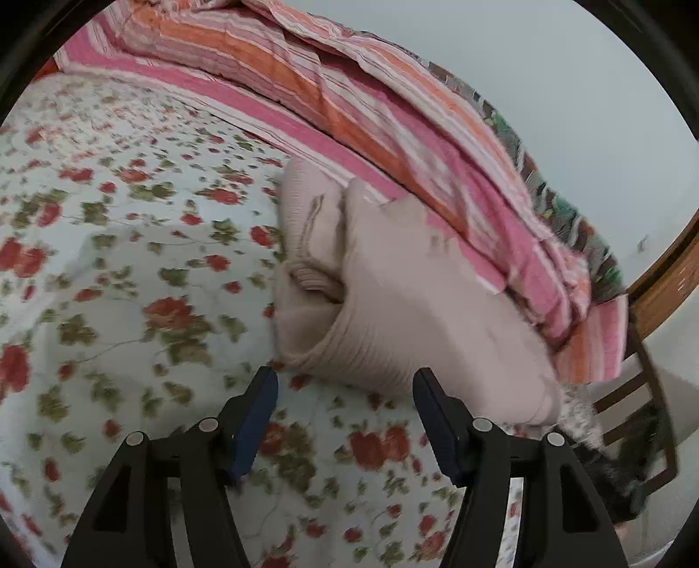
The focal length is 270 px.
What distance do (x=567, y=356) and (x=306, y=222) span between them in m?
0.724

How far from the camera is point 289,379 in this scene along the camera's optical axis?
12.4cm

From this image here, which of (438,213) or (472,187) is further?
(438,213)

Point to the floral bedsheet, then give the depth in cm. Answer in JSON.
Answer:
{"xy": [131, 262], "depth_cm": 10.2}

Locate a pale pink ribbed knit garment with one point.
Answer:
(393, 306)

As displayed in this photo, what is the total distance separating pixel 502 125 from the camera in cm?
42.8

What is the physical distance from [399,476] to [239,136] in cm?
34.7

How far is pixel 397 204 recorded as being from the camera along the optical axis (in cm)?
33.3

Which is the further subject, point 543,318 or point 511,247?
point 543,318

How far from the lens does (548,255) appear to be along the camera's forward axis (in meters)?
0.465

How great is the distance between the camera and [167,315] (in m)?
0.102

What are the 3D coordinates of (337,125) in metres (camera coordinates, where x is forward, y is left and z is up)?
(0.335, 0.012, 0.263)

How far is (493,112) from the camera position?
0.419m

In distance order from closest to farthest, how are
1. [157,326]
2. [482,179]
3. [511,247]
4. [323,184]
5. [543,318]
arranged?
1. [157,326]
2. [323,184]
3. [482,179]
4. [511,247]
5. [543,318]

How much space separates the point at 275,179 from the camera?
0.235 m

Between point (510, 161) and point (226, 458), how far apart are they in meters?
0.628

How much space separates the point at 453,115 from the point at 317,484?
0.473 m

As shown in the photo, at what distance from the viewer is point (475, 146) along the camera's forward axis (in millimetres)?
340

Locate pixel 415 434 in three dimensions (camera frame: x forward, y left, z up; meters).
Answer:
(0.146, -0.042, -0.079)
